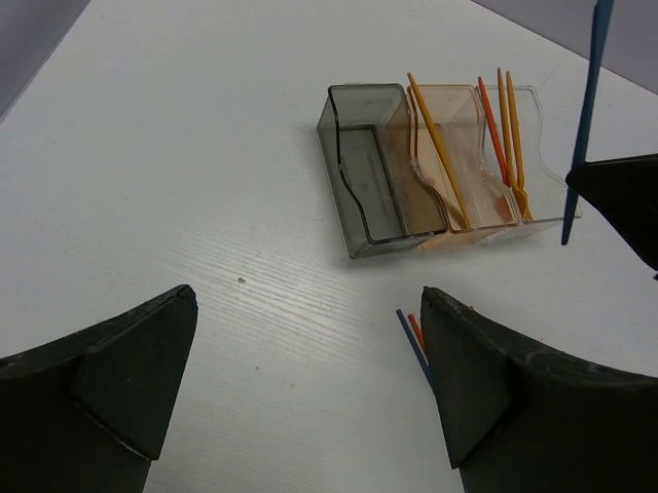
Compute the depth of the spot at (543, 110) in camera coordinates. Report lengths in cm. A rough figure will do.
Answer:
54
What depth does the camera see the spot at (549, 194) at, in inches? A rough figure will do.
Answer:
19
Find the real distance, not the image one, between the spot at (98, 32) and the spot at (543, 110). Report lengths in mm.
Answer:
543
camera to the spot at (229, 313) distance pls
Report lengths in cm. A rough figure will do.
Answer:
36
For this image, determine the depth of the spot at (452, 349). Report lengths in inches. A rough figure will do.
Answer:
4
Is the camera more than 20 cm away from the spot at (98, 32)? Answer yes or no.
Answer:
yes
